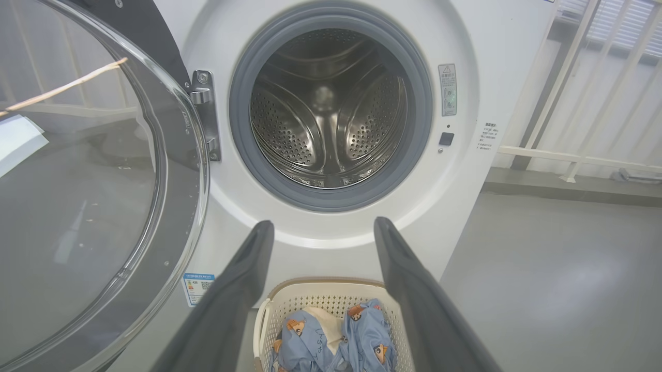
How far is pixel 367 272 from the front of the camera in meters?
0.569

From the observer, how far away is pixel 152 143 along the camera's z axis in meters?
0.275

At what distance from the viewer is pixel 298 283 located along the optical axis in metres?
0.547

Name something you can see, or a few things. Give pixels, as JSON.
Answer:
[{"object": "drum", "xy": [328, 108]}]

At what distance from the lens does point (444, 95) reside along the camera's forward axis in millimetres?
414

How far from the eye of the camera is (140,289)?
11.13 inches

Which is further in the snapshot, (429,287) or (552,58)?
(552,58)

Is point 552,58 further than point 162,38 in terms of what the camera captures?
Yes

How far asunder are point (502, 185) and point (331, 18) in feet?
4.639

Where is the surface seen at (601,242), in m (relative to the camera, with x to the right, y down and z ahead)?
(1.187, 0.188, 1.074)

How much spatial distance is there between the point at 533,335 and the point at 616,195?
1.368 metres

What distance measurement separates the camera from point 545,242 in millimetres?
1037

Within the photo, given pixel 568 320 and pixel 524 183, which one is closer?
pixel 568 320

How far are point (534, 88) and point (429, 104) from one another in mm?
1323

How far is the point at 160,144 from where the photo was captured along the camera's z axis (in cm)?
27.9

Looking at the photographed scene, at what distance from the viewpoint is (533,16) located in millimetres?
348

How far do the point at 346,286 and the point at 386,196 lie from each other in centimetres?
22.2

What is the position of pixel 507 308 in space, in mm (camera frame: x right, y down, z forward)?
(502, 314, 719)
